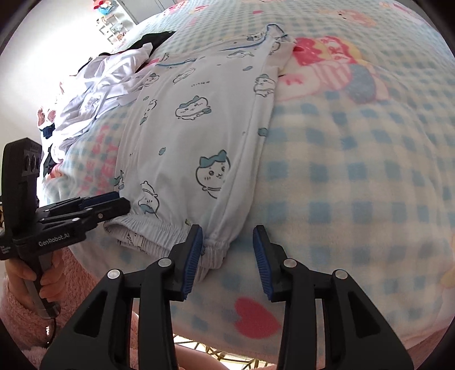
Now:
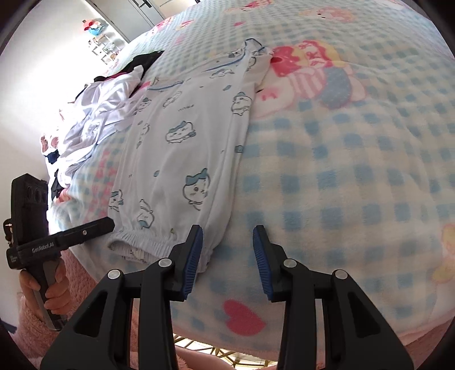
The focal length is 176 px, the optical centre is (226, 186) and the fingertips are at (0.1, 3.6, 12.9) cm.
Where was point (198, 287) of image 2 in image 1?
[208, 285]
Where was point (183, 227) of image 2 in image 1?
[195, 216]
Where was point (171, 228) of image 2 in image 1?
[183, 217]
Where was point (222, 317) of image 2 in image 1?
[231, 317]
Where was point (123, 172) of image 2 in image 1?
[125, 150]
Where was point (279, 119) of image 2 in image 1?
[307, 105]
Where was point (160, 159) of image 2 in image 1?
[168, 137]
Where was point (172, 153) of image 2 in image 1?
[183, 131]
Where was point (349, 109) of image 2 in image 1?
[375, 106]
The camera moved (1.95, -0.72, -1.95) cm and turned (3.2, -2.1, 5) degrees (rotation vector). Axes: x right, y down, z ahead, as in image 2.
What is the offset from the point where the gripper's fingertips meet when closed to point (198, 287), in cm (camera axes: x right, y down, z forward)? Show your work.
Same point in image 1: (208, 285)
Lens distortion: too large to triangulate
Estimated depth ≈ 13.0 cm
Right of the camera ≈ -2.3 cm
Down from the camera ≈ 8.6 cm
From the fingertips = (right, down, depth) - fingertips = (-2.3, 8.6, 13.0) - (0.1, 3.6, 12.9) = (-2.4, 5.0, 0.1) cm
Is that point where the fingertips would close? no
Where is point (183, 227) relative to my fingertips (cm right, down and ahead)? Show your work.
Same point in image 1: (195, 216)
Lens distortion: too large to triangulate
Estimated depth ≈ 14.4 cm
Right of the camera ≈ -3.7 cm
Down from the camera ≈ 3.5 cm
From the fingertips = (right, down, depth) - fingertips = (-3.7, 3.5, 14.4) - (0.1, 3.6, 12.9) = (-3.8, -0.1, 1.5) cm
Is that point where the fingertips would close? maybe
